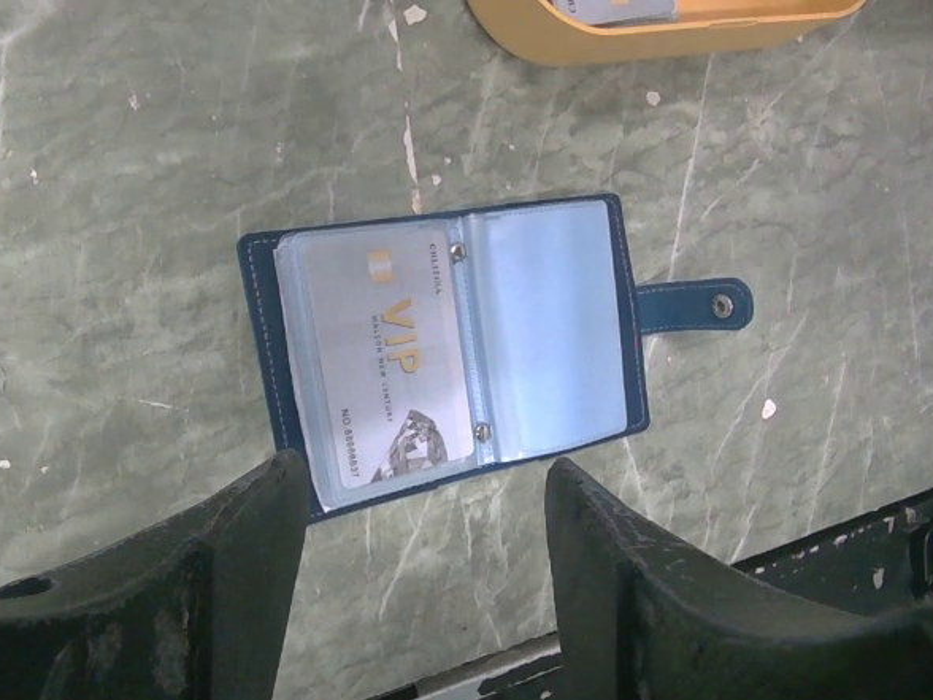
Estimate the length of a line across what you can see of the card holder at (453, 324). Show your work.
True size ≈ 18.7 cm
Edge pixels: (264, 379), (747, 290)
Size in the image = √((747 − 264)² + (379 − 290)²) = 491 px
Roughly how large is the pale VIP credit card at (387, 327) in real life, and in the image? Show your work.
True size ≈ 8.8 cm
Edge pixels: (370, 229), (412, 471)
Size in the image = √((412 − 370)² + (471 − 229)²) = 246 px
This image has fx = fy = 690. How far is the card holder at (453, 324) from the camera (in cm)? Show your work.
Depth = focal length × true size ÷ size in the image = 690 × 18.7 ÷ 491 = 26.3 cm
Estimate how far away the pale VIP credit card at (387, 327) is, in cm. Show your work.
Depth = focal length × true size ÷ size in the image = 690 × 8.8 ÷ 246 = 24.7 cm
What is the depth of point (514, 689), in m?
0.292
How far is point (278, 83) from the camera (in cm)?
23.5
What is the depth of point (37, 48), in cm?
20.6
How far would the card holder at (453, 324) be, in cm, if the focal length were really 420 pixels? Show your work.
Depth = focal length × true size ÷ size in the image = 420 × 18.7 ÷ 491 = 16.0 cm
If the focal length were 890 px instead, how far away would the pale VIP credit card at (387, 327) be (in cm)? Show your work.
Depth = focal length × true size ÷ size in the image = 890 × 8.8 ÷ 246 = 31.8 cm
